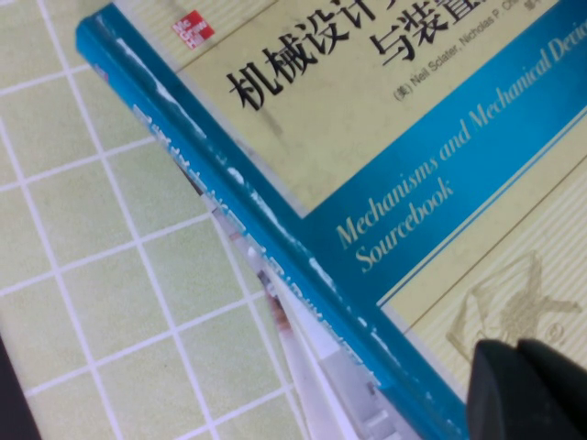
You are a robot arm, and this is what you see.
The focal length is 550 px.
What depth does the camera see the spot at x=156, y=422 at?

25.8 cm

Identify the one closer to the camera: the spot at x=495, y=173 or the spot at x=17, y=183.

the spot at x=495, y=173

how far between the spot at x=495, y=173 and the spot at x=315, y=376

12.4 cm

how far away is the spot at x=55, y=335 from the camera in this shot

25.8 cm

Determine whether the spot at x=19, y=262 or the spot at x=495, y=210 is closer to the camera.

the spot at x=495, y=210

